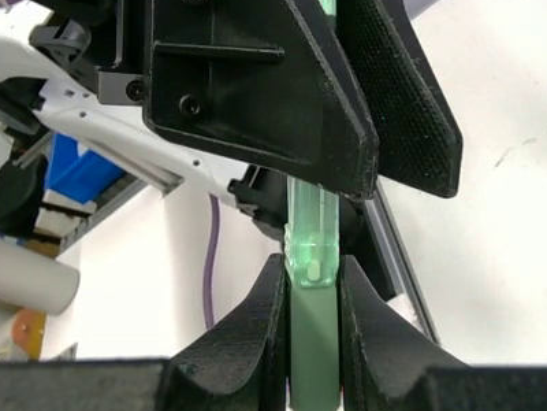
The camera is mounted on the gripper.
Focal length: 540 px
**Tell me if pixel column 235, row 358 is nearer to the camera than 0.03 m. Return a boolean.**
False

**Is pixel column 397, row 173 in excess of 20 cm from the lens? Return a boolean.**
False

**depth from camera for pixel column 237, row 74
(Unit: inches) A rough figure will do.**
Approximately 5 in.

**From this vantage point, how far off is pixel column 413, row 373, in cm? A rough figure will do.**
Approximately 7 cm.

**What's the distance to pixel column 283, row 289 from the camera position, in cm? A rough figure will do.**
Approximately 12 cm.

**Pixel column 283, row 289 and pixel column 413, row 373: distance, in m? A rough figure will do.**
Approximately 0.05 m.

